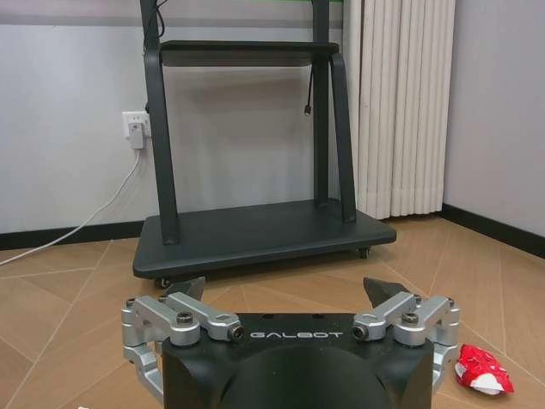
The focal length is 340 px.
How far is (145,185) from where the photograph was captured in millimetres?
1161

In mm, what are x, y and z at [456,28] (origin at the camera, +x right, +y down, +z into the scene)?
(629, -601, 1145)

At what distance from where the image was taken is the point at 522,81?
96.0 cm

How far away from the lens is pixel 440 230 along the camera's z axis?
117.1cm

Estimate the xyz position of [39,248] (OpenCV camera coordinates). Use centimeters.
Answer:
(-77.4, 14.7, 108.9)

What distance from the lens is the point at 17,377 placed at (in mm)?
551

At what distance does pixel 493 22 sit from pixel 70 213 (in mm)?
1485

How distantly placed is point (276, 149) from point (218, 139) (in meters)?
0.212

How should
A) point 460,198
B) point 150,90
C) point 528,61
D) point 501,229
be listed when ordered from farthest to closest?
1. point 460,198
2. point 501,229
3. point 528,61
4. point 150,90

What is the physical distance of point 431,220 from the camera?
1.275 metres

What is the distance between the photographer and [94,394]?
511 mm

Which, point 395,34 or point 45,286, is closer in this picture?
point 45,286

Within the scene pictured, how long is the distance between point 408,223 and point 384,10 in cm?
72.6

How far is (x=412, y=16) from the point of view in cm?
108.2

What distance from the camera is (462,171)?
120.0cm

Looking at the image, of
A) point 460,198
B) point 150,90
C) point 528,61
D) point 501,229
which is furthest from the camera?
point 460,198

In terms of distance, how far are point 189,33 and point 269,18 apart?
271 millimetres

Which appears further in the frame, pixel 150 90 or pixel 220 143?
pixel 220 143

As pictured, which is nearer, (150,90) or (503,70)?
(150,90)

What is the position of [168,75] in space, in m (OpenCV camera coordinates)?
(-0.342, -0.423, 1.088)

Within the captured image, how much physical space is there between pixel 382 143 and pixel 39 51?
1124 millimetres

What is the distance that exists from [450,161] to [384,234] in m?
0.537

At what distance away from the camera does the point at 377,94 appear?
1115mm
